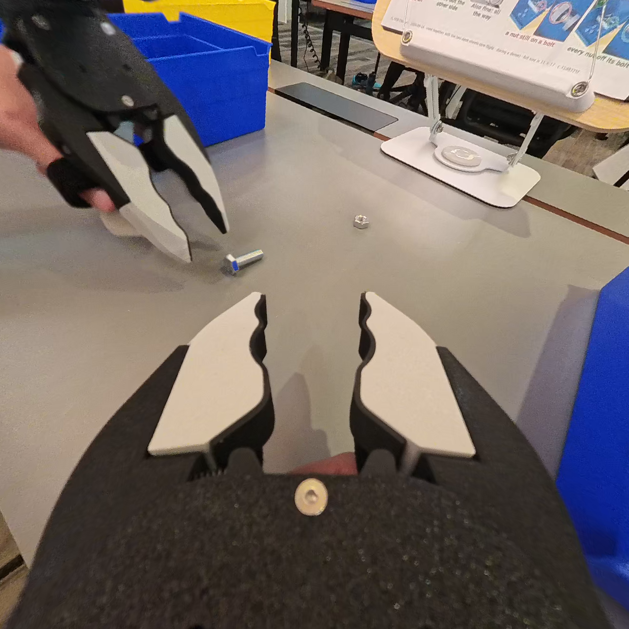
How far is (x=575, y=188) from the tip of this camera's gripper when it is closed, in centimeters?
52.9

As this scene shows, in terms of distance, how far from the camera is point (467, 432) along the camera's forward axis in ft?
0.212

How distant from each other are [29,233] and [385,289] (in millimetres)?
350

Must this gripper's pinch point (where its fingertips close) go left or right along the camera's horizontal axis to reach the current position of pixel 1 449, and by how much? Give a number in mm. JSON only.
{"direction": "left", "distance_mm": 184}

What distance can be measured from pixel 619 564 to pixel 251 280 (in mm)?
267

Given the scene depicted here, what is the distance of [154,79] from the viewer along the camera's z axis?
19.0 centimetres

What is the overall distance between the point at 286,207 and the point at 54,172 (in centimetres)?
20.5

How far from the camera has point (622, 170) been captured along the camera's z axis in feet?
4.916

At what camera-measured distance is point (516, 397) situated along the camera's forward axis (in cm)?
20.4

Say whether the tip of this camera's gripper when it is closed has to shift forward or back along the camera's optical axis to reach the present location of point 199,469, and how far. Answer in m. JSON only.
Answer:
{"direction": "back", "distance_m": 0.084}

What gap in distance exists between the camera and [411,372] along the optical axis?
81 millimetres

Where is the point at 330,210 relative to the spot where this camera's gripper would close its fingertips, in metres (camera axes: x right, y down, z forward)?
(0.020, -0.119, 0.182)

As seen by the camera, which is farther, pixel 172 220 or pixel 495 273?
pixel 495 273

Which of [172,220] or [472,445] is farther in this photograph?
[172,220]

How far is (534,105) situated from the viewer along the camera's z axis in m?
0.277

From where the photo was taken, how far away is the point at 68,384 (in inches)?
7.08

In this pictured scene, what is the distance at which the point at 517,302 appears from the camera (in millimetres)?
263

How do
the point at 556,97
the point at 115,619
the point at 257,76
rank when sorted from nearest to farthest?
the point at 115,619, the point at 556,97, the point at 257,76

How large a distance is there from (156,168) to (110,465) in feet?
0.821

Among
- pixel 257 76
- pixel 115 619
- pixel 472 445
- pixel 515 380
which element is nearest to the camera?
pixel 115 619

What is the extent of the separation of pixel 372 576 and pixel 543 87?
1.302 ft

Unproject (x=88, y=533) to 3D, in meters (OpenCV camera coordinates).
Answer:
(-0.041, 0.039, 0.047)

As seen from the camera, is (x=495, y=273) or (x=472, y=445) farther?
(x=495, y=273)

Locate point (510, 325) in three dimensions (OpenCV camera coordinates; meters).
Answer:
(0.182, 0.010, 0.245)

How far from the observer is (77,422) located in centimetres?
16.7

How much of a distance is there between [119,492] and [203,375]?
3.2 centimetres

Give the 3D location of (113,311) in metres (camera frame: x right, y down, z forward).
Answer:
(-0.165, -0.003, 0.216)
